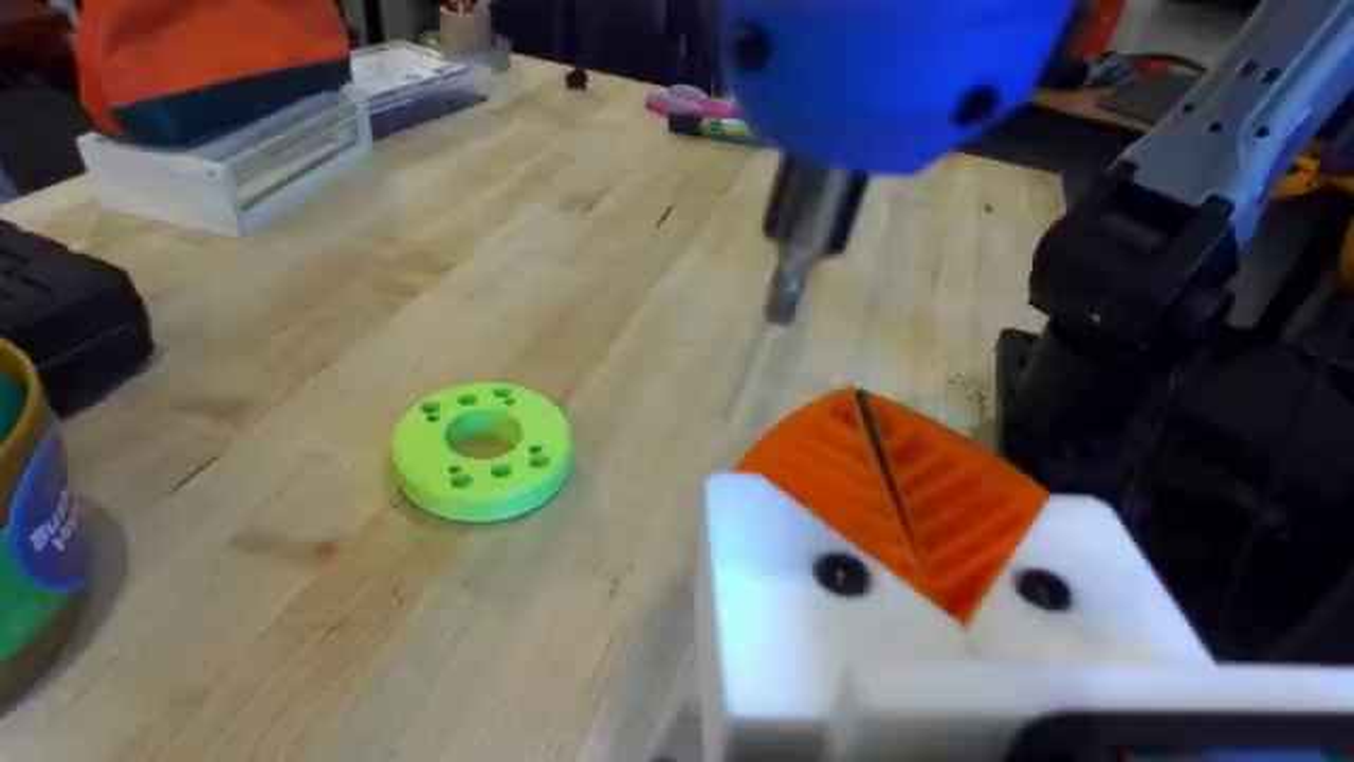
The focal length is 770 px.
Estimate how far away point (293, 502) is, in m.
0.364
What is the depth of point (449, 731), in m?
0.287
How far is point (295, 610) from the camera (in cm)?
31.9
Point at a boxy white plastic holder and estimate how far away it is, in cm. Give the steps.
Position in the image: (218, 187)
Edges: (224, 135), (242, 233)
Size in pixels = √((242 - 224)² + (233 - 135)²) = 100 px
Real size ≈ 7.2 cm
Distance = focal length · real size / size in pixels = 770 · 7.2 / 100 = 55.4 cm
